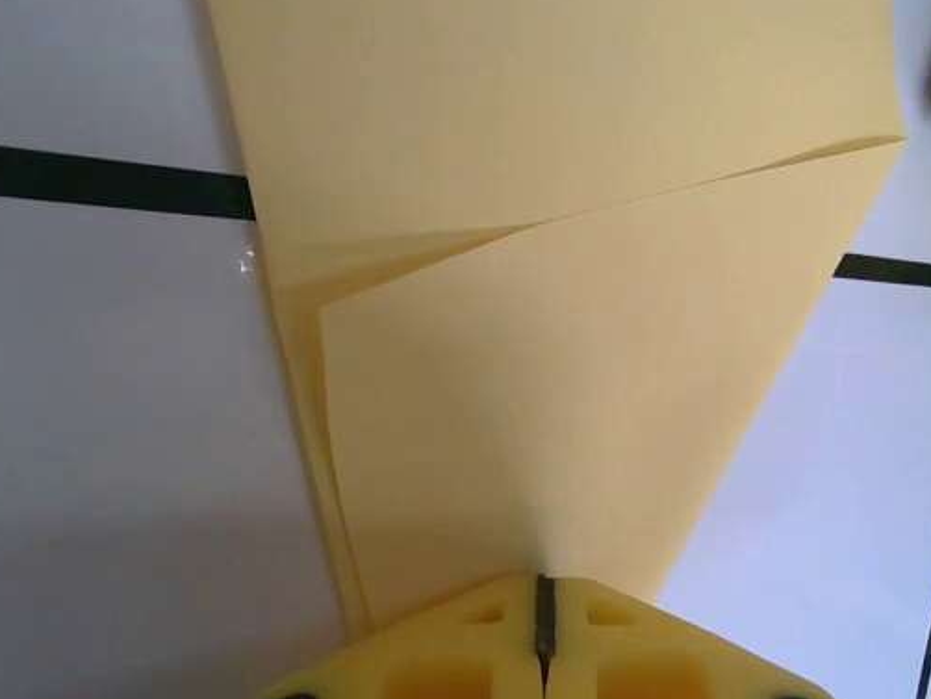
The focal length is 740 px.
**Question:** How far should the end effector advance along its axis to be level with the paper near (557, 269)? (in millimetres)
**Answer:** That'd be 13 millimeters.

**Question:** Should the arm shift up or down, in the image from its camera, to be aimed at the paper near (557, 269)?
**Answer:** It's up.

